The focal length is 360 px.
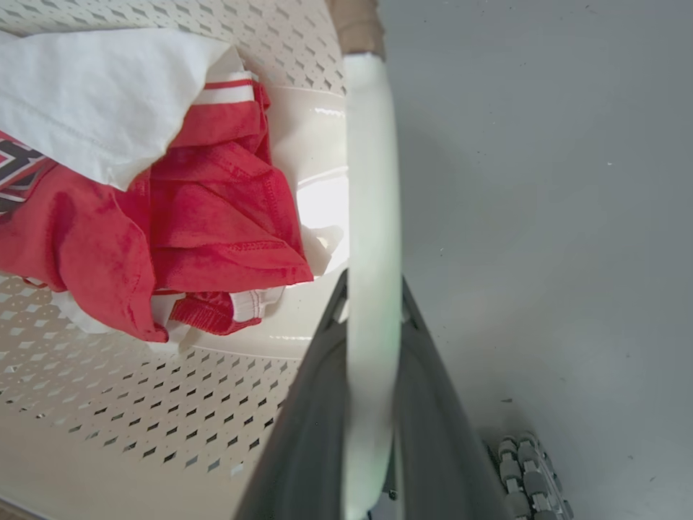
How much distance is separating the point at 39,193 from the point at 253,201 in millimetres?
123

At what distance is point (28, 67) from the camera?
0.609ft

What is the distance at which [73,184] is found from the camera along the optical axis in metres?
0.216

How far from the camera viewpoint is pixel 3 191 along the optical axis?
212 millimetres

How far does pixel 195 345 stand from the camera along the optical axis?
0.937 feet

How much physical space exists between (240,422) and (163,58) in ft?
0.739

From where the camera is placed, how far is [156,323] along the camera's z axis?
0.788 ft

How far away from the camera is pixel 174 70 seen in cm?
19.9

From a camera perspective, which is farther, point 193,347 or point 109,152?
point 193,347

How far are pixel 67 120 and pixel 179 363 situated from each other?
173 millimetres

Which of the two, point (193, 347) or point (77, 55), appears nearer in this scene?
point (77, 55)

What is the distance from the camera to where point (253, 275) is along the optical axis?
0.785 ft

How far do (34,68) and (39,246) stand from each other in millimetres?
100

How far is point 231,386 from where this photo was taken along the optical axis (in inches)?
10.34

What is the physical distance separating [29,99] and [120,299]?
115mm

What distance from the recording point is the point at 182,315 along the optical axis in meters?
0.252

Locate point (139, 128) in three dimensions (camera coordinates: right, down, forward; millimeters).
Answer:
(-111, -71, 196)

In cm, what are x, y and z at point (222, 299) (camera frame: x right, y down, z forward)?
(-8.7, 2.7, 25.6)

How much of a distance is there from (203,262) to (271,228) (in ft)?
0.157

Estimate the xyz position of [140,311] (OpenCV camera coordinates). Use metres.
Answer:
(-0.126, 0.031, 0.224)
